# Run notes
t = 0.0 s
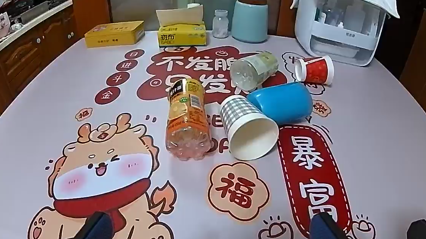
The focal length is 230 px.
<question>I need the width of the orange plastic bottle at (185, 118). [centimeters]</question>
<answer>5.3cm</answer>
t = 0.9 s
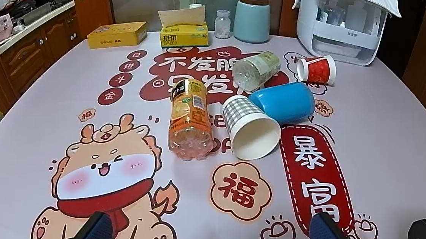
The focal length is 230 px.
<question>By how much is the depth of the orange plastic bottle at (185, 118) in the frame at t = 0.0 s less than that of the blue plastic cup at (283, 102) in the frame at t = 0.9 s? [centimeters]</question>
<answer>5.2cm</answer>
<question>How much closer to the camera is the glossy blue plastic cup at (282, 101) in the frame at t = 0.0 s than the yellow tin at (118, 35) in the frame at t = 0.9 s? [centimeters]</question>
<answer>26.6cm</answer>
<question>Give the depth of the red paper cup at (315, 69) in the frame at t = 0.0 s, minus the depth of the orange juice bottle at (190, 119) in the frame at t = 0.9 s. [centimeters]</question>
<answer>15.4cm</answer>
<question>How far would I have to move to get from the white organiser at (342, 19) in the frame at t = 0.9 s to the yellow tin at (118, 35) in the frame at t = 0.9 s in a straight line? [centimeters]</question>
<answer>66.8cm</answer>
